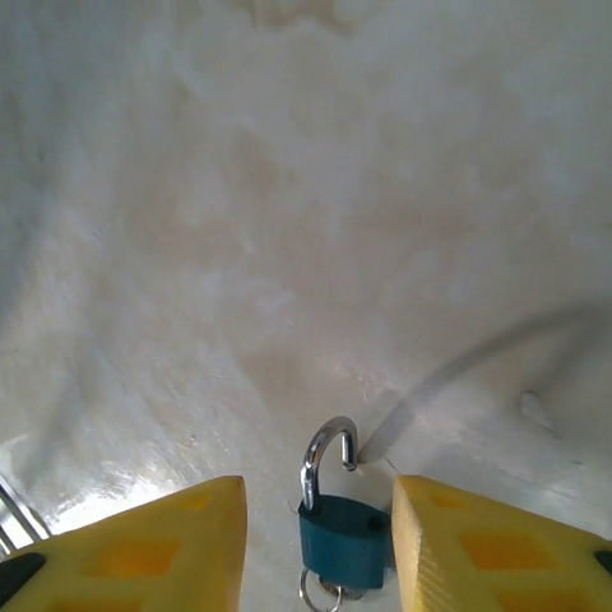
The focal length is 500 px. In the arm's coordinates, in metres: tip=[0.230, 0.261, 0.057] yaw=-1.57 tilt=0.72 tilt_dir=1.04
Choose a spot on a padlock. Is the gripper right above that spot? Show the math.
Padlock: at (343, 532)
Where the gripper would land: (428, 429)
Error right in the image ≈ -0.016 m
Error up in the image ≈ -0.026 m
Image right, in the arm's axes = (cos(yaw), sin(yaw)) = (cos(-1.57), sin(-1.57)) = (0.001, -1.000)
Image up, in the arm's axes = (-sin(yaw), cos(yaw)) = (1.000, 0.001)
Move = error right × image right + error up × image up = -0.016 × (0.001, -1.000) + (-0.026) × (1.000, 0.001) = (-0.026, 0.016) m
Target = tip + move = (0.230, 0.261) + (-0.026, 0.016) = (0.204, 0.277) m
Distance to move = √((-0.026)² + 0.016²) = 0.031 m
Lined up (within 0.02 m)? 0.031 ≥ 0.02, so no
